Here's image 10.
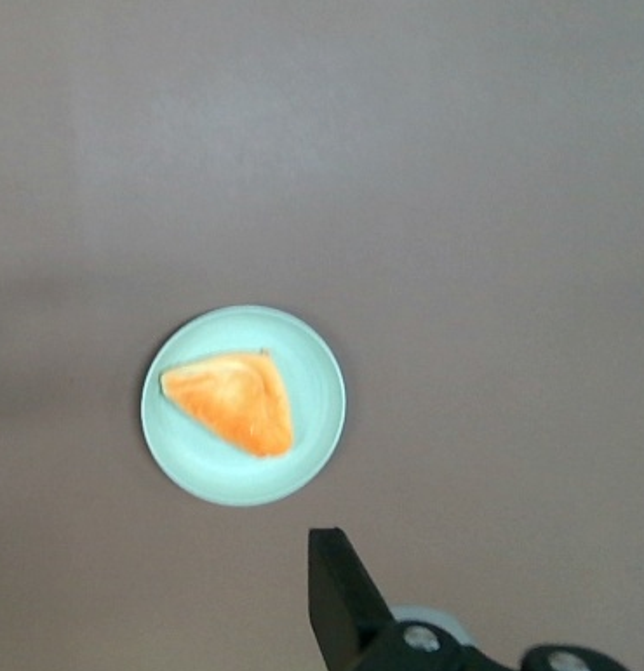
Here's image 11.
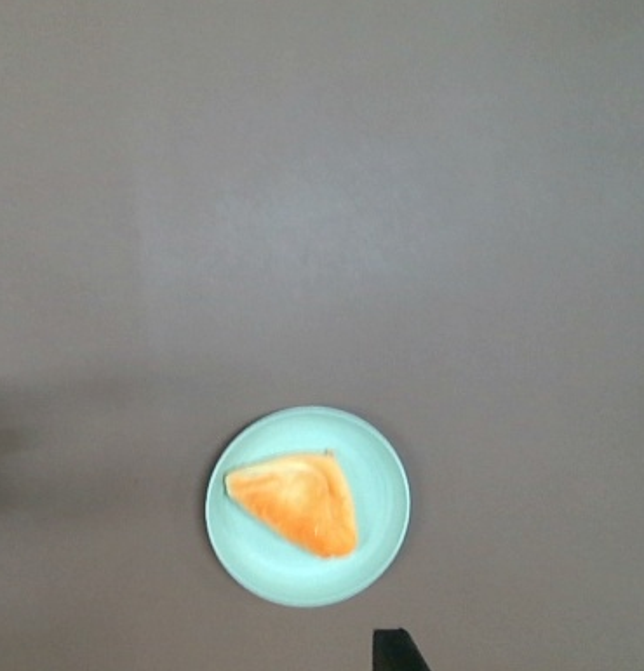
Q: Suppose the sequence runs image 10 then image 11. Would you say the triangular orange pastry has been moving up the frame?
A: no
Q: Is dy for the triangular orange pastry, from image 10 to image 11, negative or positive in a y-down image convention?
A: positive
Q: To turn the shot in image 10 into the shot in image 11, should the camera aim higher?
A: yes
